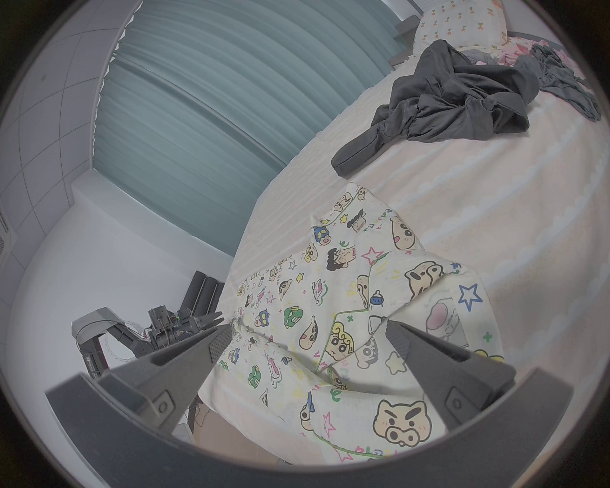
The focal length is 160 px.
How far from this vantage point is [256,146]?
1.340 meters

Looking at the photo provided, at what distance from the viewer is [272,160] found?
143.1cm

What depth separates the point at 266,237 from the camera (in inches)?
26.20

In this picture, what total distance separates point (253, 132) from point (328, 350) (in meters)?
1.603

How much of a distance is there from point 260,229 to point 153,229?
79.03 inches

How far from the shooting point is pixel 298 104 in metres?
1.066

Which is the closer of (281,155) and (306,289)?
(306,289)

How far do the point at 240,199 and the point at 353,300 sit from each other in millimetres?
1832

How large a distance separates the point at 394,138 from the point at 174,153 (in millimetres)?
1969

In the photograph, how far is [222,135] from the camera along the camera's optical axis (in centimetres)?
124.5

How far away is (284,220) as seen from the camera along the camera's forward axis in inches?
23.71

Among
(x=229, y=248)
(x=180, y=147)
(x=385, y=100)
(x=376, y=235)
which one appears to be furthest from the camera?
(x=229, y=248)

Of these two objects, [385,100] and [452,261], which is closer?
[452,261]

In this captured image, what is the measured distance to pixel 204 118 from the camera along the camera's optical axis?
3.613 ft

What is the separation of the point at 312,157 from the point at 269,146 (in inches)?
31.24

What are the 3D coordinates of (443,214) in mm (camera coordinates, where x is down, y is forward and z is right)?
(-37, 168, 176)

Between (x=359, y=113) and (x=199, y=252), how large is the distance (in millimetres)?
2413

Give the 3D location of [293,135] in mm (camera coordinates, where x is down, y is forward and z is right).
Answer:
(-929, 1254, -97)

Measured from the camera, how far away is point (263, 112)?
1.116 m

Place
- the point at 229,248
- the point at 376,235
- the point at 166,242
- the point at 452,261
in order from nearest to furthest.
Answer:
the point at 452,261 → the point at 376,235 → the point at 166,242 → the point at 229,248

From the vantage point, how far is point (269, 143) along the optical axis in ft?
4.301

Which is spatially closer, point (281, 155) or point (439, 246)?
point (439, 246)

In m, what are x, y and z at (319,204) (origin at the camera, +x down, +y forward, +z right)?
(-0.109, 0.446, 0.041)
